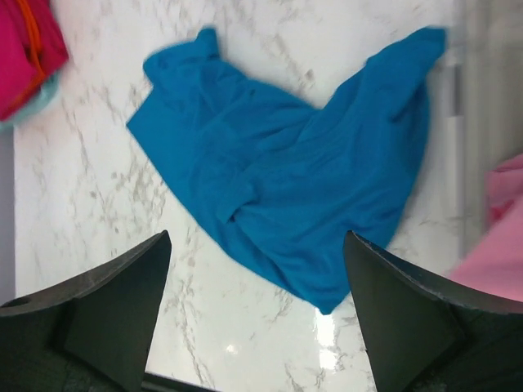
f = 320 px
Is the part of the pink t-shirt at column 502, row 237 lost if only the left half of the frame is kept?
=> yes
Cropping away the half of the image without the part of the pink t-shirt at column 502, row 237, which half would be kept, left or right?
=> right
